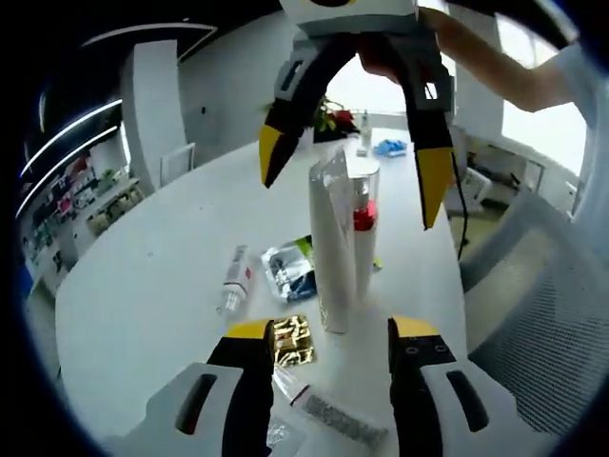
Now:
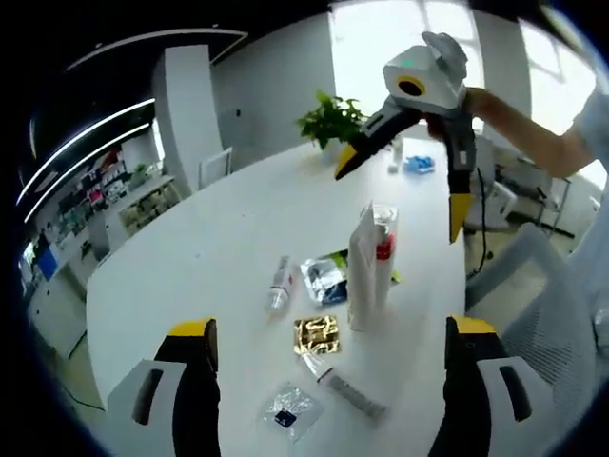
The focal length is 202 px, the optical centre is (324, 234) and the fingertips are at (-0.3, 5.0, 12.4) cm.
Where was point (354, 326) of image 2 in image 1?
[330, 326]
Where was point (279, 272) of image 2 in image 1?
[233, 265]
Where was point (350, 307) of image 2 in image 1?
[322, 302]
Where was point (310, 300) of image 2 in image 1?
[273, 297]
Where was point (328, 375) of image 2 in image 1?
[304, 396]
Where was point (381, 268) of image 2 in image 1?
[360, 244]
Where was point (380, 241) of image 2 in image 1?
[356, 205]
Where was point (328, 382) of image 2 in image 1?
[305, 405]
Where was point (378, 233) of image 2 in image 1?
[354, 192]
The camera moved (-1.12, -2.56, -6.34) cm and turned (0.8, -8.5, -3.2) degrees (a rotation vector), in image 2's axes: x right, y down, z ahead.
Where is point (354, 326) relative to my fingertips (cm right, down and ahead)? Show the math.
In image 1: (330, 326)
Lens distortion: small
Corrected for the turn = (330, 326) rotated by (-0.8, 8.5, 3.2) degrees = (355, 332)
Disparity in y = 332 - 326 = 6 px, too small to triangulate
Estimated depth ≈ 22.7 cm
Right of the camera ≈ 3.6 cm
Down from the camera ≈ 11.2 cm
Offset = (right, down, depth) - fingertips = (3.6, 11.2, 22.7) - (-0.3, 5.0, 12.4) = (3.9, 6.2, 10.3) cm
Between the fingers? no
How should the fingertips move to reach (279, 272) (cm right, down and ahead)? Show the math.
In image 1: (233, 265)
Lens distortion: too large to triangulate
Estimated depth ≈ 34.5 cm
Right of the camera ≈ -8.0 cm
Down from the camera ≈ 6.7 cm
Offset = (right, down, depth) - fingertips = (-8.0, 6.7, 34.5) - (-0.3, 5.0, 12.4) = (-7.7, 1.7, 22.1) cm
Between the fingers? no
